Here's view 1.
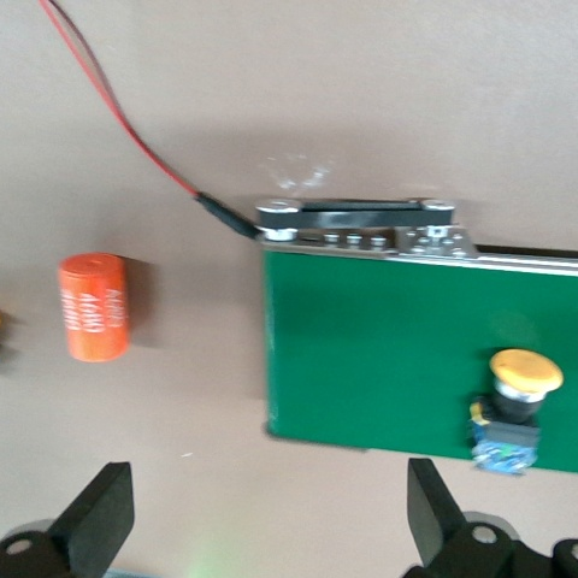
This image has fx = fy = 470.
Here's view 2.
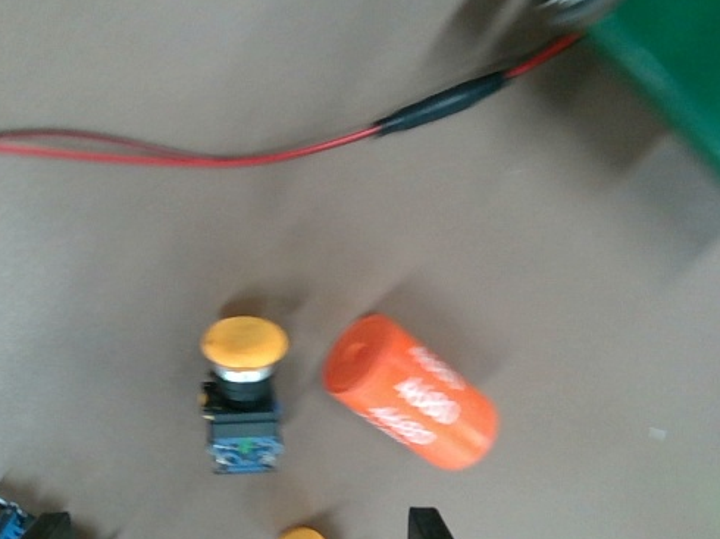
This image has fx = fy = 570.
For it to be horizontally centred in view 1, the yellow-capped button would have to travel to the left.
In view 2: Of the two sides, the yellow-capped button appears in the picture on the left.
